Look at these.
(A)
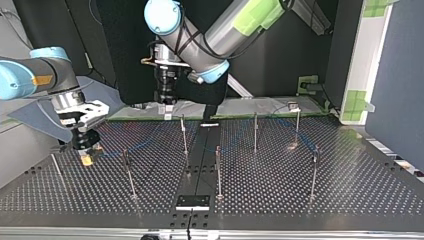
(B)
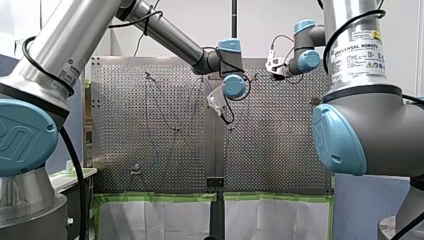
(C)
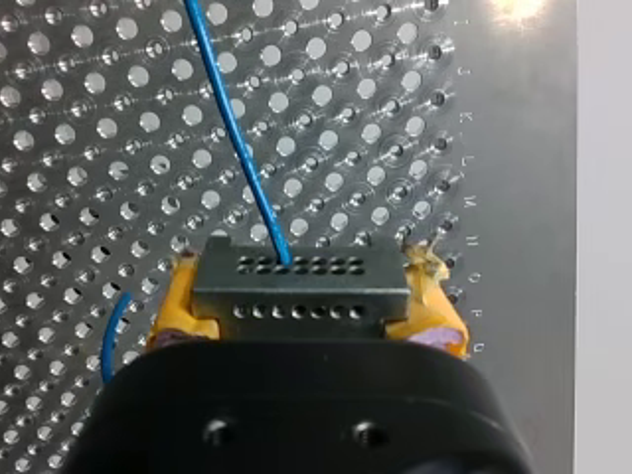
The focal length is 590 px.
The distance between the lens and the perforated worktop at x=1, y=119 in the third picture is 27 cm.
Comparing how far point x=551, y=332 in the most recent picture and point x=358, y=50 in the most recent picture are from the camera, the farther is point x=551, y=332 in the most recent picture.
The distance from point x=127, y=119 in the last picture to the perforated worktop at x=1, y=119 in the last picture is 6 cm.
